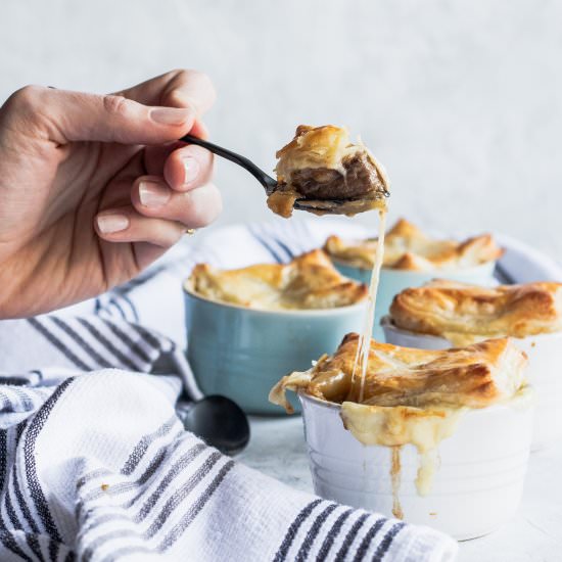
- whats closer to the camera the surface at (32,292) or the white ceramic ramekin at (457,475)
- the white ceramic ramekin at (457,475)
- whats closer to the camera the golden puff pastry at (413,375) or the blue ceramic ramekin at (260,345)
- the golden puff pastry
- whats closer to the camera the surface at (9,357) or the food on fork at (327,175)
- the food on fork at (327,175)
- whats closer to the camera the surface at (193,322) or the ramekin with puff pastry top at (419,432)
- the ramekin with puff pastry top at (419,432)
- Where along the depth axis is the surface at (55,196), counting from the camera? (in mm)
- 794 millimetres
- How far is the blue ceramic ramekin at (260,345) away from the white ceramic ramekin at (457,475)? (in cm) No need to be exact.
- 20 centimetres
